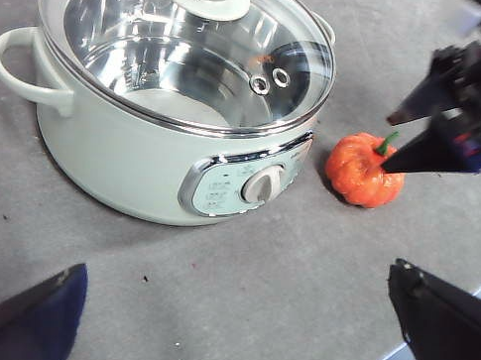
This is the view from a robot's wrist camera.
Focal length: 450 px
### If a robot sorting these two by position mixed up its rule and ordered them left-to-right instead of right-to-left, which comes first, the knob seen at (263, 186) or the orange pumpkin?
the knob

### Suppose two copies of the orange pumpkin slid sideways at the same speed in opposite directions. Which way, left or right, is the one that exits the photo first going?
right

